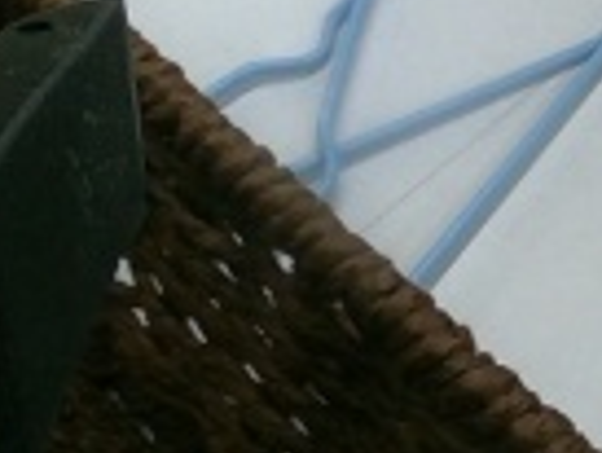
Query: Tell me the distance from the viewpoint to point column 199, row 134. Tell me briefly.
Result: Point column 199, row 134 lies at roughly 142 mm from the camera.
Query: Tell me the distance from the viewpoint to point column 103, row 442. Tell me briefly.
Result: Point column 103, row 442 lies at roughly 230 mm from the camera.
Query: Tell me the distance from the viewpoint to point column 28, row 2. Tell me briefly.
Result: Point column 28, row 2 lies at roughly 158 mm from the camera.
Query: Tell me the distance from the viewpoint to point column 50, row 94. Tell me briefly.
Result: Point column 50, row 94 lies at roughly 89 mm from the camera.
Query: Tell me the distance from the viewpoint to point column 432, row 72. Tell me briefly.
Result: Point column 432, row 72 lies at roughly 302 mm from the camera.
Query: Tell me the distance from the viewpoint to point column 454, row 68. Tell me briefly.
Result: Point column 454, row 68 lies at roughly 304 mm from the camera.
